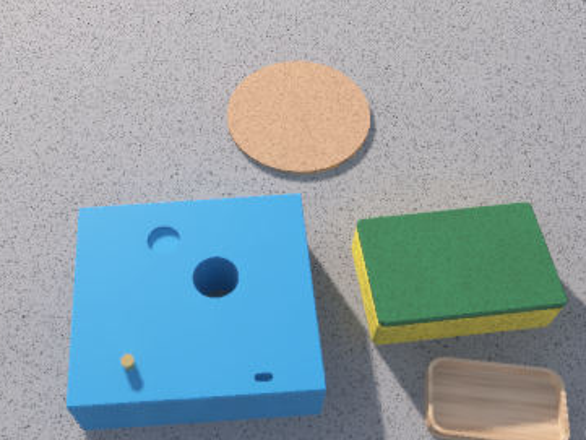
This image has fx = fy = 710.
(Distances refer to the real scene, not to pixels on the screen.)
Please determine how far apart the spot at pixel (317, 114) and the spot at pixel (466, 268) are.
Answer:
166 millimeters
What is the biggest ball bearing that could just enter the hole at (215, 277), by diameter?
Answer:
27 millimeters
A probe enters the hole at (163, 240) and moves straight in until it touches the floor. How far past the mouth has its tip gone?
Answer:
3 millimeters
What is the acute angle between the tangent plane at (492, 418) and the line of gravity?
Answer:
90°
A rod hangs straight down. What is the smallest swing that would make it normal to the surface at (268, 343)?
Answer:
0°
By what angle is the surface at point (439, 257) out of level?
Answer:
0°
